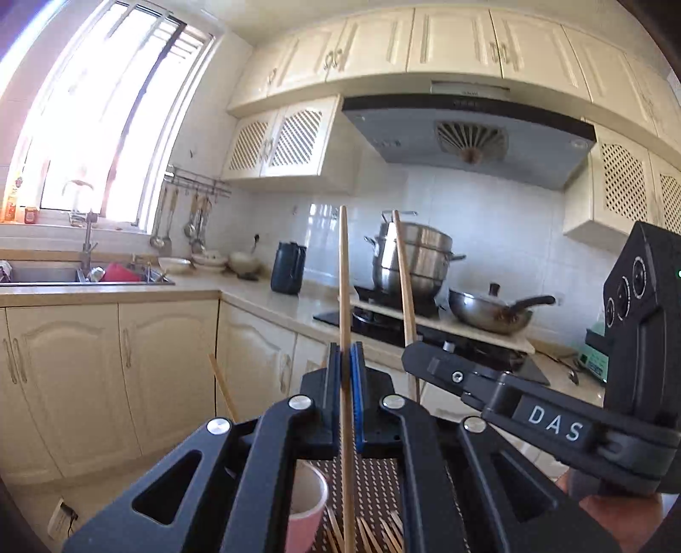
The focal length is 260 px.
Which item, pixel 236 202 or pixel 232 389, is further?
pixel 236 202

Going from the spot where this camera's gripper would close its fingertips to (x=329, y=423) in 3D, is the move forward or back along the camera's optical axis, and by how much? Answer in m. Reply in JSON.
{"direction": "back", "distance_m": 0.057}

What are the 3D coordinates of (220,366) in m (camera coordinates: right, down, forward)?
(-0.511, 0.343, 0.978)

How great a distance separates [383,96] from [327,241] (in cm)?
82.4

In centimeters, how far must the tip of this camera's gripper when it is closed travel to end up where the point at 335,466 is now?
30.5

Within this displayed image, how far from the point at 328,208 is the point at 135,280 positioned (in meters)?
1.019

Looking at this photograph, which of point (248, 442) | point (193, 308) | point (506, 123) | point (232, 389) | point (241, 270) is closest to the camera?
point (248, 442)

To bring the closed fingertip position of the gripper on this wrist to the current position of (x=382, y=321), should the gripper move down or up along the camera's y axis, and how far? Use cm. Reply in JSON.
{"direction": "down", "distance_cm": 9.0}

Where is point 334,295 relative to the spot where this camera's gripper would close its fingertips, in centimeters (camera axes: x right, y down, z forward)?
(-4.2, 1.5, 119.9)

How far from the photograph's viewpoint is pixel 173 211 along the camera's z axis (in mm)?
1160

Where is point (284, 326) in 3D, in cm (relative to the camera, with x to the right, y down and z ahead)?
(-17.8, 12.6, 79.0)

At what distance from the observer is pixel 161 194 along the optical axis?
1066 mm

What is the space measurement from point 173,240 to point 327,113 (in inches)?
40.53

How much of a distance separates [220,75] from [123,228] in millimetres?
1048

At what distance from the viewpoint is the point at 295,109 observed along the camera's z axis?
1.106 meters

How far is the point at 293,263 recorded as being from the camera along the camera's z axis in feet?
3.630

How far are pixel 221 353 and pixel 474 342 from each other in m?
0.946

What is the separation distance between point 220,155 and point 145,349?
3.862ft

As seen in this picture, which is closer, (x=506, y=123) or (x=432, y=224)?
(x=506, y=123)

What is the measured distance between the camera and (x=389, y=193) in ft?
4.007

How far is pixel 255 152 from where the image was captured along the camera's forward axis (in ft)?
4.039

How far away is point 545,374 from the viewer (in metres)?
0.585

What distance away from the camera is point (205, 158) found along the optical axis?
1.231m

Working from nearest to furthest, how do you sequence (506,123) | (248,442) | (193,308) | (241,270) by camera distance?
(248,442), (506,123), (193,308), (241,270)

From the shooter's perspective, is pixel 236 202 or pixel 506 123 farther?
pixel 236 202

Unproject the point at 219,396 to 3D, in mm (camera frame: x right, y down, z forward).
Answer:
(-539, 490, 989)

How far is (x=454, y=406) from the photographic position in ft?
1.845
